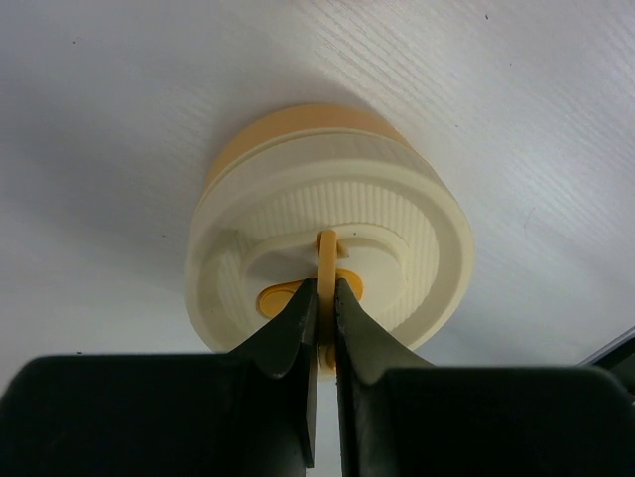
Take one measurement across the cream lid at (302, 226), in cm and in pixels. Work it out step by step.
Actual size ≈ 9.9 cm
Opposite edges: (190, 227), (469, 226)
Size in pixels = √((469 − 190)² + (227 − 226)²) = 279 px
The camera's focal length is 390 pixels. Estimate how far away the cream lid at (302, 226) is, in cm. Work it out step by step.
Distance from the camera = focal length × actual size ÷ size in pixels = 390 × 9.9 ÷ 279 = 13.8 cm
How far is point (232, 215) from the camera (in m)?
0.129
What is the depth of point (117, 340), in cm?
24.4
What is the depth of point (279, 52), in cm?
15.8
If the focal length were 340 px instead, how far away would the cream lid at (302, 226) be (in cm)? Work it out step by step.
Distance from the camera = focal length × actual size ÷ size in pixels = 340 × 9.9 ÷ 279 = 12.1 cm
